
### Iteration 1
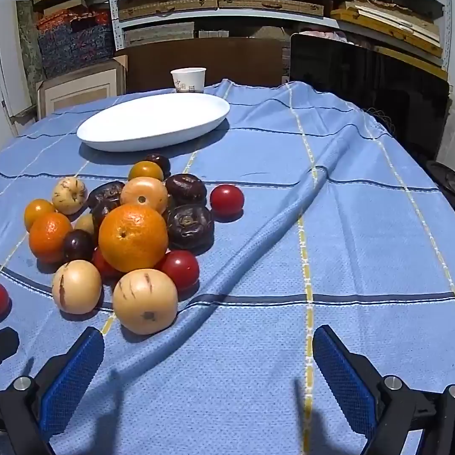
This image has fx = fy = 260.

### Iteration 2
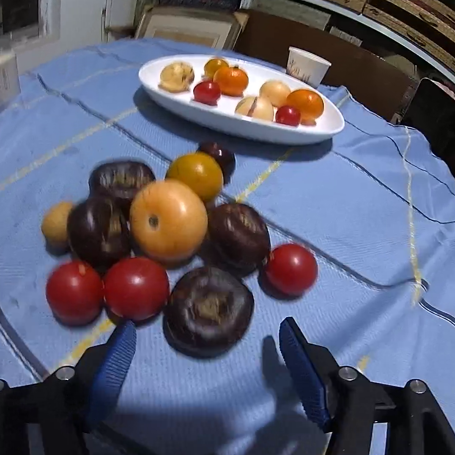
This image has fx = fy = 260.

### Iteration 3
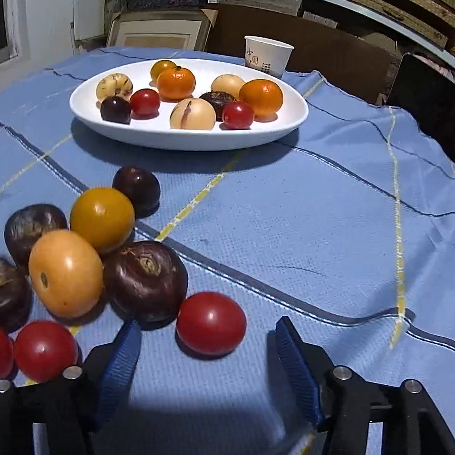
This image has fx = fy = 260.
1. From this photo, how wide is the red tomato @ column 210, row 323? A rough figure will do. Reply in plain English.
I'd estimate 3 centimetres.
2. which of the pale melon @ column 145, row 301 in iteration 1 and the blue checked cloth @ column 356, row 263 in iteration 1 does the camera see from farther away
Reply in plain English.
Farther: the blue checked cloth
